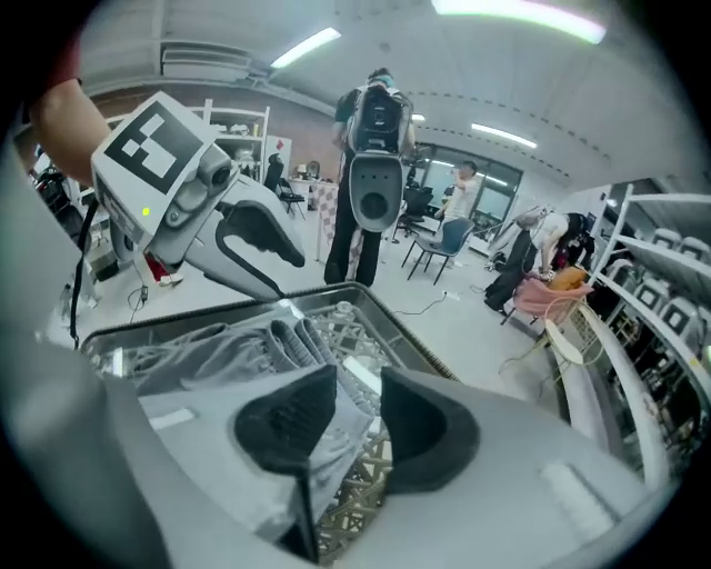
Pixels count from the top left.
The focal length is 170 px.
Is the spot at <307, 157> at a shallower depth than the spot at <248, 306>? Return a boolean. False
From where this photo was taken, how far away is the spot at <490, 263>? Roughly 3.47 m.
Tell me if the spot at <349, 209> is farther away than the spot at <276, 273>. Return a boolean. False
